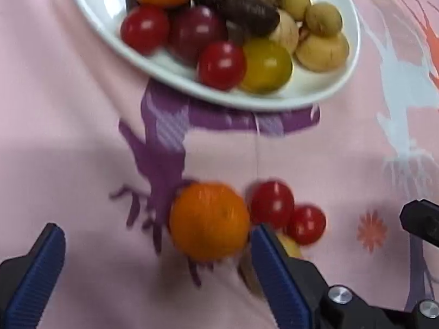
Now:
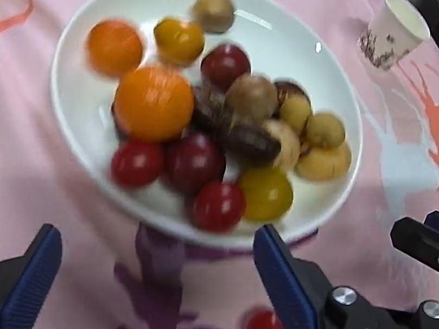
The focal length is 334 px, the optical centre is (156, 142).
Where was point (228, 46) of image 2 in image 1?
out of view
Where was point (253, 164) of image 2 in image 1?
[253, 34]
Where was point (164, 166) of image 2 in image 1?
[169, 35]
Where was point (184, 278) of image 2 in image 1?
[187, 146]
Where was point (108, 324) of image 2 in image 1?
[110, 185]
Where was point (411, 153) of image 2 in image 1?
[412, 72]
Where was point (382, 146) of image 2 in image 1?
[382, 59]
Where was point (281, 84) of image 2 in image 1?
out of view
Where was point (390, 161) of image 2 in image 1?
[390, 74]
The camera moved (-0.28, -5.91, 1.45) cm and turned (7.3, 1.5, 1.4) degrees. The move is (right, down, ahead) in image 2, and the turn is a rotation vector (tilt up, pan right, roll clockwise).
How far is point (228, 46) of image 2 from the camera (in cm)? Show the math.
Same point in image 1: out of view, so can't triangulate
Depth ≈ 24.8 cm
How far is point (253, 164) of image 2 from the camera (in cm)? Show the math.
Same point in image 1: (253, 34)
Lens distortion: too large to triangulate
Depth ≈ 19.5 cm
